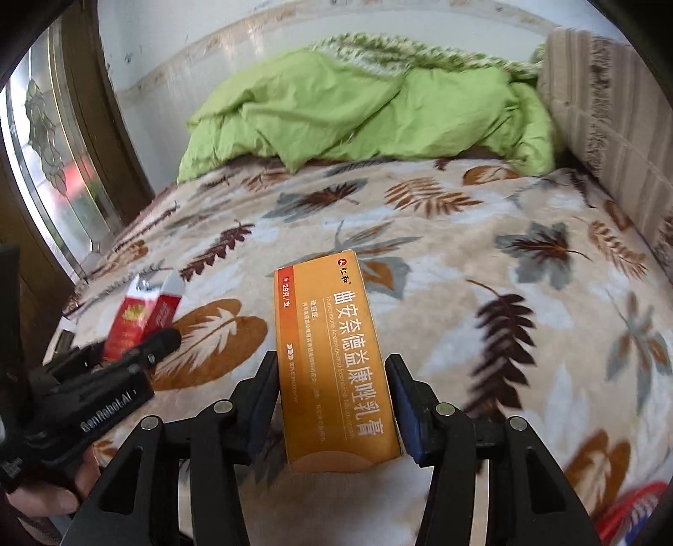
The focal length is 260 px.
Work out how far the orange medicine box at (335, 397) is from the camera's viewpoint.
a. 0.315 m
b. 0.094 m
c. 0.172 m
b
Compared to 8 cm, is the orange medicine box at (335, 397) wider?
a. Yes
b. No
b
